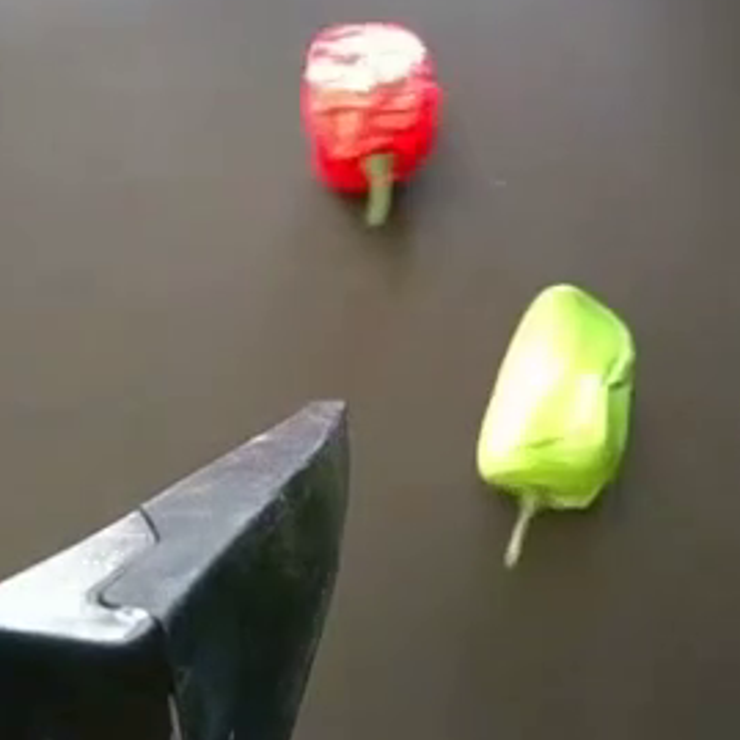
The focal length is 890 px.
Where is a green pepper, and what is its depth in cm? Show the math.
Position in the image: (551, 441)
Opposite edges: (514, 564), (596, 301)
Apparent size = √((596 − 514)² + (564 − 301)²) = 275 px
Actual size ≈ 5.1 cm
Depth = focal length × actual size ÷ apparent size = 890 × 5.1 ÷ 275 = 16.5 cm
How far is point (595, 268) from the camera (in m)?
0.185
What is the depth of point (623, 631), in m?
0.161
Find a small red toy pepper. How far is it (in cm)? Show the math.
Position in the image: (370, 100)
Opposite edges: (371, 23), (371, 224)
Apparent size = 224 − 23 = 201 px
Actual size ≈ 4.0 cm
Depth = focal length × actual size ÷ apparent size = 890 × 4.0 ÷ 201 = 17.7 cm
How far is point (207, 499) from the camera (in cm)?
7.6
